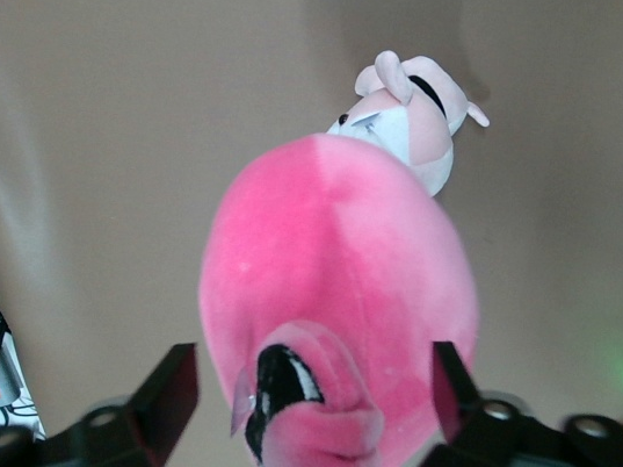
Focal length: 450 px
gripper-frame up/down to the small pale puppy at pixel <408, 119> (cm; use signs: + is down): -9
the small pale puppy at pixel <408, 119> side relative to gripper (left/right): right
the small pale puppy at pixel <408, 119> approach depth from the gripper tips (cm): 20
